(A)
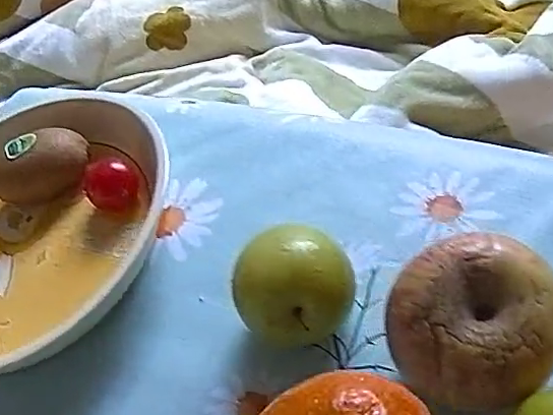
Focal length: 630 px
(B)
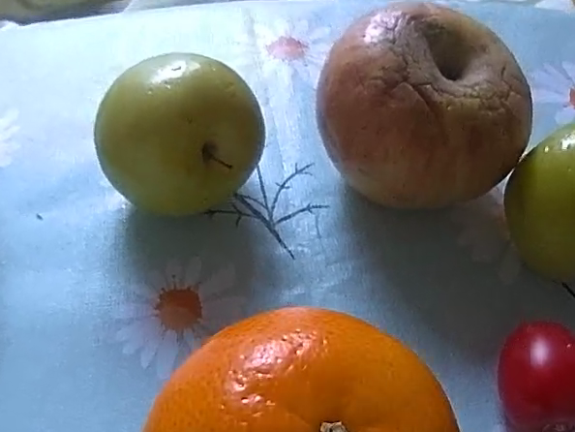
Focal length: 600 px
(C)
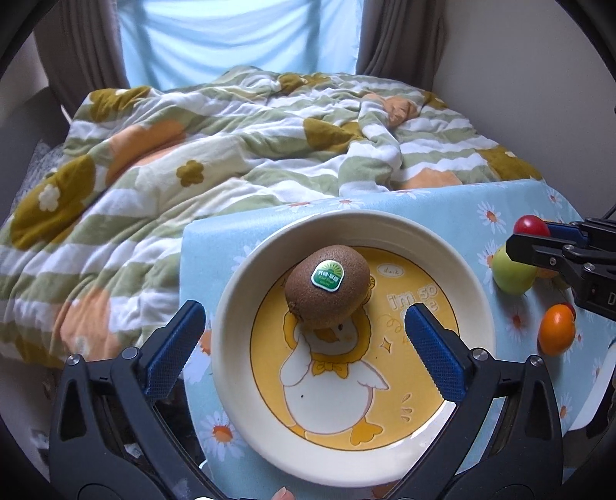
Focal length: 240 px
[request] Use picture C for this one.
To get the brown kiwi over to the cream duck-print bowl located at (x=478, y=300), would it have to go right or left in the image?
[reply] Right.
